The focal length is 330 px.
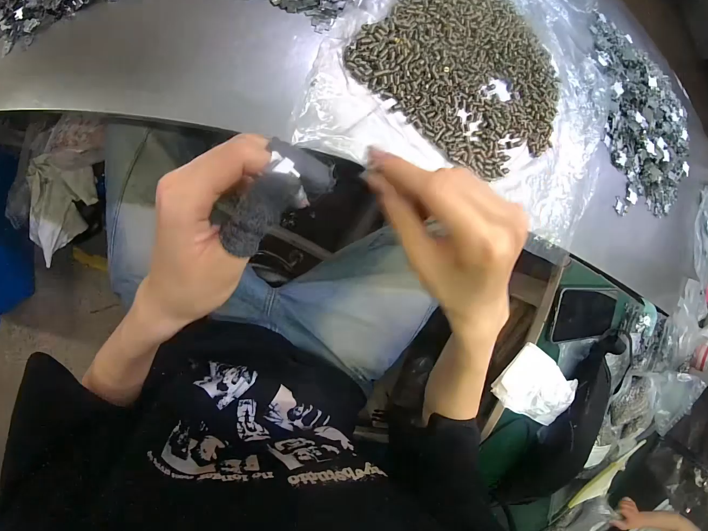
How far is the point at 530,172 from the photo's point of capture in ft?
1.047

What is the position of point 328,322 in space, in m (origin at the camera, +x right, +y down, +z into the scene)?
(-0.036, 0.082, 0.475)

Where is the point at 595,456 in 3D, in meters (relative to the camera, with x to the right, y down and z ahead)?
(0.498, 0.362, 0.444)

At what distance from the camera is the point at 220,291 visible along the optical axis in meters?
0.185

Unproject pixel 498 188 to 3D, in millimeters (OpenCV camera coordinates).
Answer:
(146, -78, 307)

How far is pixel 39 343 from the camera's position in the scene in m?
0.849

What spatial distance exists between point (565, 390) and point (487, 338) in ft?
0.825

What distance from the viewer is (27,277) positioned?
727 mm

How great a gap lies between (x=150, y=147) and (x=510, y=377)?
57.0 cm

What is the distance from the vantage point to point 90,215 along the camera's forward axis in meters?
0.585

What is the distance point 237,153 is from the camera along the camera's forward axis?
15.5 centimetres

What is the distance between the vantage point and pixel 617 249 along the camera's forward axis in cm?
38.7

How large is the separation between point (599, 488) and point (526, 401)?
1.888 ft

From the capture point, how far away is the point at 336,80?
0.846ft

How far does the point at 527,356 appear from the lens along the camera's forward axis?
1.224ft
